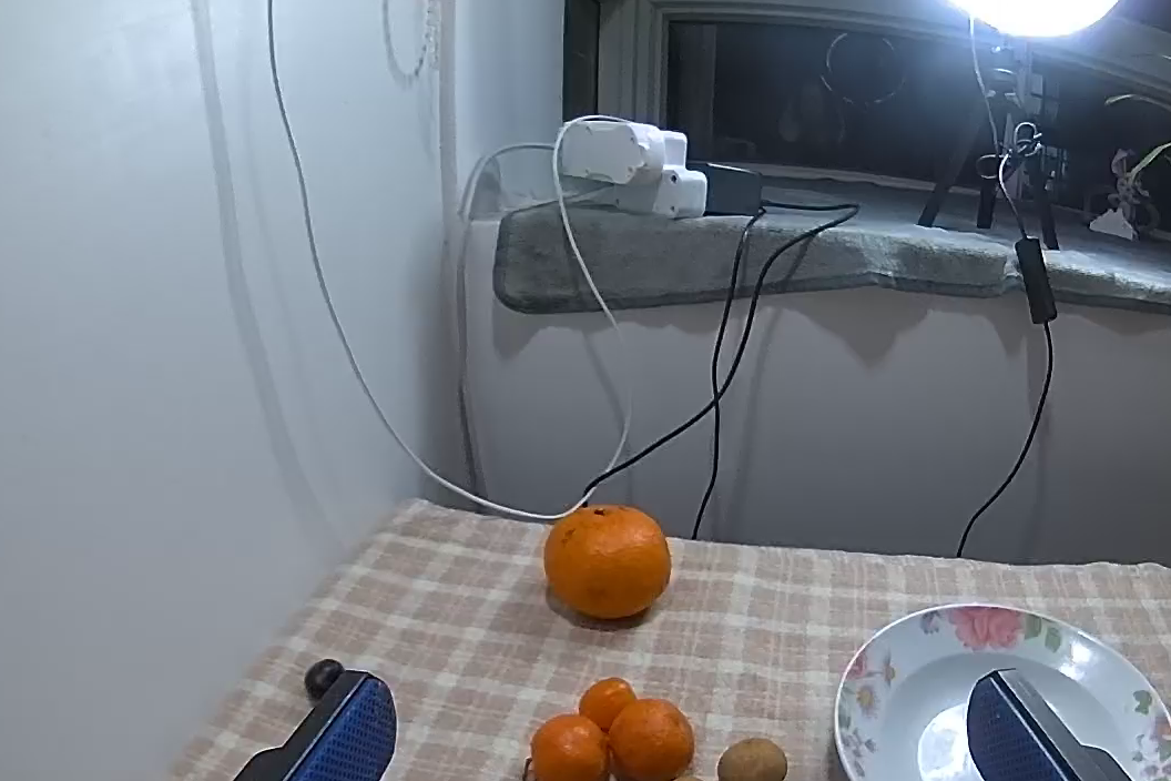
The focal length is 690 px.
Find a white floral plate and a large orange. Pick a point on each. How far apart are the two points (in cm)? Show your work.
White floral plate: pixel (903, 693), depth ≈ 31.6 cm
Large orange: pixel (607, 559), depth ≈ 37.0 cm
Difference across the image ≈ 16.3 cm
Depth difference = 37.0 − 31.6 = 5.4 cm
Straight-line distance = √(difference across the image² + depth difference²) = √(16.3² + 5.4²) = 17.2 cm
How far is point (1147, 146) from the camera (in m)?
1.00
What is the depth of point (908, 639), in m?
0.34
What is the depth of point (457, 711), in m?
0.32
